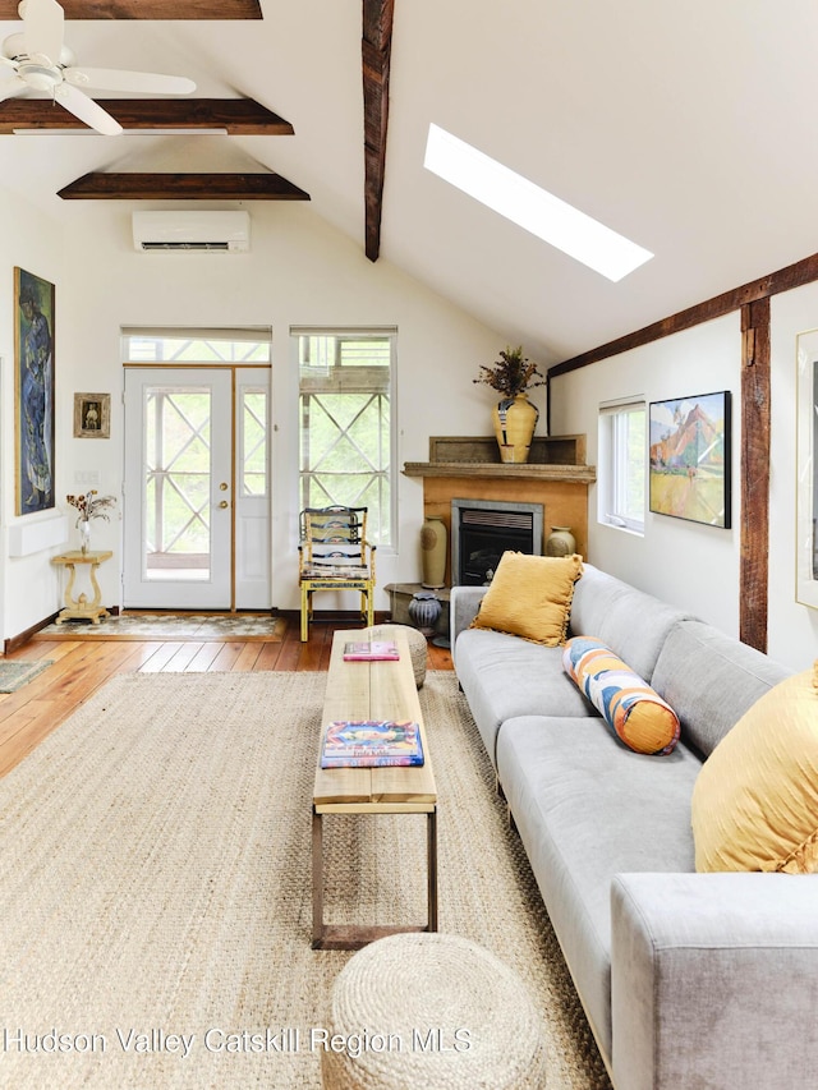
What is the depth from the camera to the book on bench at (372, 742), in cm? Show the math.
Edges: (321, 746), (422, 744)
Real size across the line of sight: about 30.1 cm
Apparent size = sqrt((422 - 321)^2 + (746 - 744)^2) = 101 px
Focal length: about 760 px
Depth = focal length * real size / apparent size = 760 * 30.1 / 101 = 226.5 cm
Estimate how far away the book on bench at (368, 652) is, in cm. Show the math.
Edges: (343, 651), (398, 651)
Real size across the line of sight: about 24.0 cm
Apparent size = 398 - 343 = 55 px
Depth = focal length * real size / apparent size = 760 * 24.0 / 55 = 331.6 cm
